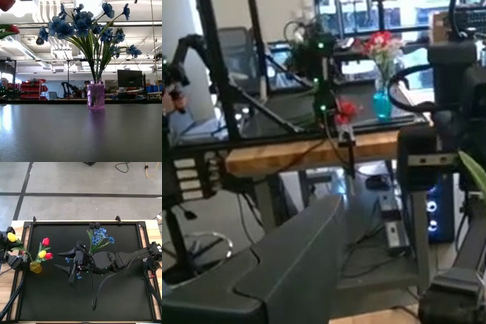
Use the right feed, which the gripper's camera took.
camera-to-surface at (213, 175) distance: 1.68 m
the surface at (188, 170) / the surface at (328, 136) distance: 0.55 m
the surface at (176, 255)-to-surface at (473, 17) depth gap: 1.51 m
